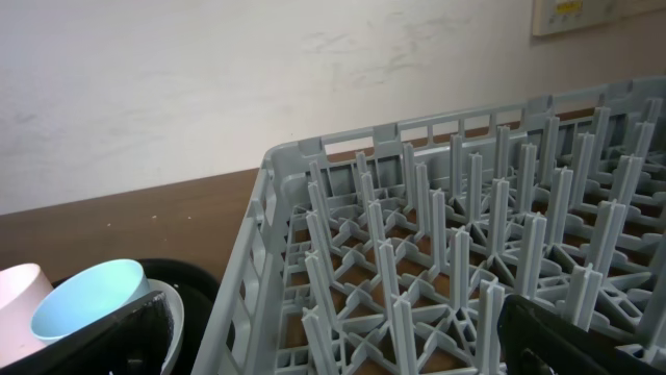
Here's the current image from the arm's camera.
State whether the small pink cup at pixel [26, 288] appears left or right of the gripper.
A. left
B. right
A
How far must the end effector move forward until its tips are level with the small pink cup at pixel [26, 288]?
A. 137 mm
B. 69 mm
A
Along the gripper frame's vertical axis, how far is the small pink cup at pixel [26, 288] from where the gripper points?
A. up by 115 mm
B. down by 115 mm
B
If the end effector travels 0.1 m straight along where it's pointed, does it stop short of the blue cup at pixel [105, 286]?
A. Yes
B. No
A
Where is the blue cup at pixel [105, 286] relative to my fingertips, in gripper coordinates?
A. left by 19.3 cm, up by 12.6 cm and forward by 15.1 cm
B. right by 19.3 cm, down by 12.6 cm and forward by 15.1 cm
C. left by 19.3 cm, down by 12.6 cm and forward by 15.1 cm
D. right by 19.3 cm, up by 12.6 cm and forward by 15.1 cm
C
